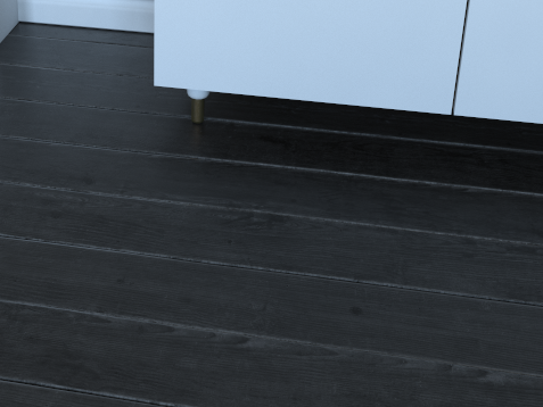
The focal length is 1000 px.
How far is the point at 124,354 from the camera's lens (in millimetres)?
1555

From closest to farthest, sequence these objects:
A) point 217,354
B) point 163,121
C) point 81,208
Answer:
point 217,354
point 81,208
point 163,121

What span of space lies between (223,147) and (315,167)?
0.65 feet

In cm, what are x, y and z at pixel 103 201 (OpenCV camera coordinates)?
(-32, 0, 190)

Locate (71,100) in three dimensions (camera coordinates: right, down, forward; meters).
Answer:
(-0.45, -0.23, 2.24)

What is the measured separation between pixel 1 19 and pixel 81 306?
111 centimetres

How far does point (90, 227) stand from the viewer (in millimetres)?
1824

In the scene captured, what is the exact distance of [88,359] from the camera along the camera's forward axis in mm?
1537

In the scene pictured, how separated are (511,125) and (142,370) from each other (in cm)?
110

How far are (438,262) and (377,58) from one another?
16.5 inches

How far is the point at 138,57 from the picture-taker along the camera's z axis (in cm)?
245

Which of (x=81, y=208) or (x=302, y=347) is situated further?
(x=81, y=208)

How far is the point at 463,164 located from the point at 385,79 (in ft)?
0.83

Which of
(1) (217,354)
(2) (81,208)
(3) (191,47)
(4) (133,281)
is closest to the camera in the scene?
(1) (217,354)

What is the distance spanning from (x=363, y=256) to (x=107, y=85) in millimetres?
820

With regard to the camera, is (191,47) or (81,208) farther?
(191,47)

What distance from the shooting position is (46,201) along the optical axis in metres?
1.89

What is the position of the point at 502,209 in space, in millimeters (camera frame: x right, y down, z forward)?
(430, 7, 1963)

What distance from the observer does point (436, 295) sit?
68.2 inches

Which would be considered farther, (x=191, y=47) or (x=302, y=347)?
(x=191, y=47)

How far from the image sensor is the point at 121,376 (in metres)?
1.51

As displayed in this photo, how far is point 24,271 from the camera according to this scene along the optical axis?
1.71m

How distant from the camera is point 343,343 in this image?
1614mm
